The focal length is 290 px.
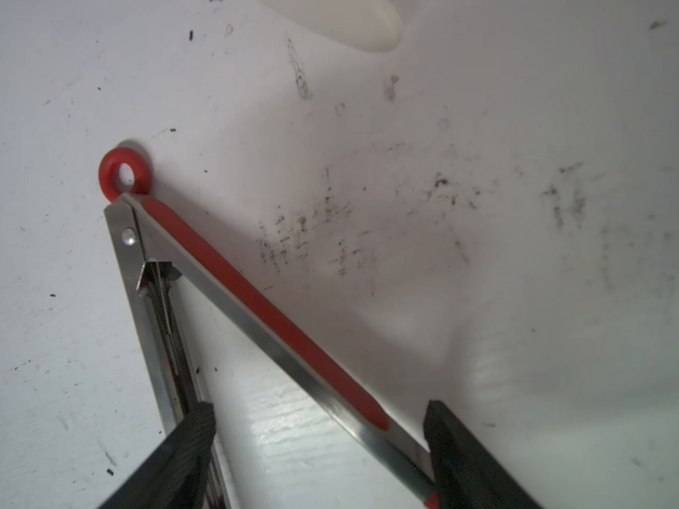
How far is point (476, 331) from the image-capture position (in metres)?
0.105

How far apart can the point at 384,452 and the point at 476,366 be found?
0.042 meters

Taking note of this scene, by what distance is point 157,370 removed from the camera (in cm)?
10.8

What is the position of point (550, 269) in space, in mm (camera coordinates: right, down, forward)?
(67, 4, 99)

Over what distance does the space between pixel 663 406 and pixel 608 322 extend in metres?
0.029

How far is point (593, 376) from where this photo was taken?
0.102 meters

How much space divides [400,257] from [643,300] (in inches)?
2.84

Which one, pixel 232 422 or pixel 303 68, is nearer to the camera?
pixel 303 68

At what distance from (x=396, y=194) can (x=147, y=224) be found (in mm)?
92

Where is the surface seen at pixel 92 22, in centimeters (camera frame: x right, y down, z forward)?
(-10.3, -9.0, 11.2)

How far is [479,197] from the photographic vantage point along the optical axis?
0.100 meters

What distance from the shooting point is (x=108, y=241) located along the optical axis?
0.410ft

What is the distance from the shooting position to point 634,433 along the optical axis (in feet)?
0.336

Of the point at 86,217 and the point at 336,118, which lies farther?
the point at 86,217

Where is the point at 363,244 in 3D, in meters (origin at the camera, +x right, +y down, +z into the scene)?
(0.008, -0.003, 0.107)

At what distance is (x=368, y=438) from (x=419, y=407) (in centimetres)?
2.7

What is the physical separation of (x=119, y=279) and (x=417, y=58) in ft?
0.484

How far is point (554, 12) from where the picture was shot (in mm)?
90

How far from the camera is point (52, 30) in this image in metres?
0.115

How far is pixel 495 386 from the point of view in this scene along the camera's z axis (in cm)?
10.7
